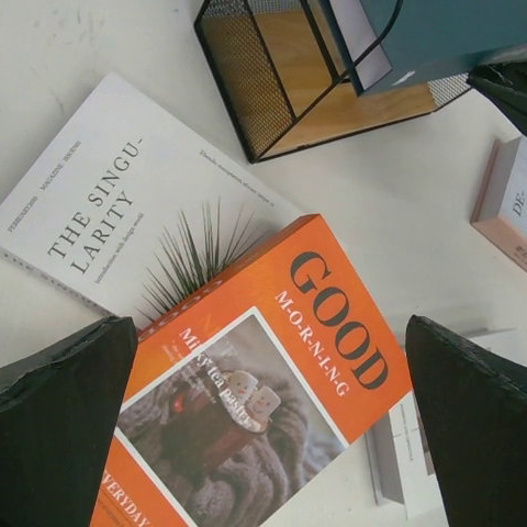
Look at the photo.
Input: Can you tell me whether the white book at (403, 471) is more than 200 mm from the gripper's fingertips in a straight line?
A. Yes
B. No
Output: A. Yes
Input: Straight-line from the fingertips, is the teal book at (451, 35) at most 740 mm away?
A. Yes
B. No
Output: A. Yes
